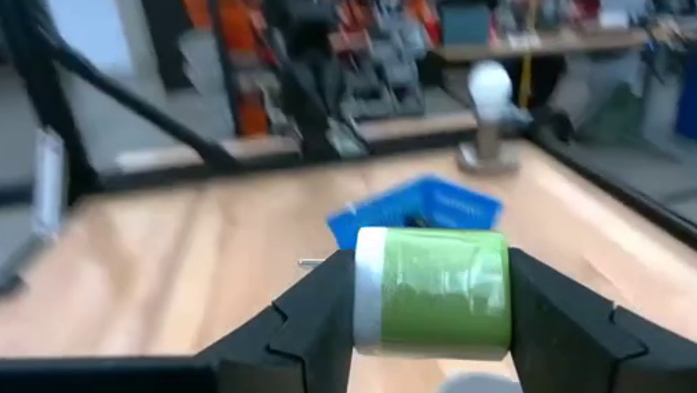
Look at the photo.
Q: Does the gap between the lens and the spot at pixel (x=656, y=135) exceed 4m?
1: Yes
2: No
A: 2
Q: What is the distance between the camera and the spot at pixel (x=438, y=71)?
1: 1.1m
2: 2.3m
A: 2
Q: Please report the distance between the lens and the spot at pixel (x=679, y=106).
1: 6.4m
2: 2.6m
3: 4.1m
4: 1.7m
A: 2
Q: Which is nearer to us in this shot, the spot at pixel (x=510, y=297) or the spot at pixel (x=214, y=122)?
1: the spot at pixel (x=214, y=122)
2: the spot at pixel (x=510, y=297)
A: 2
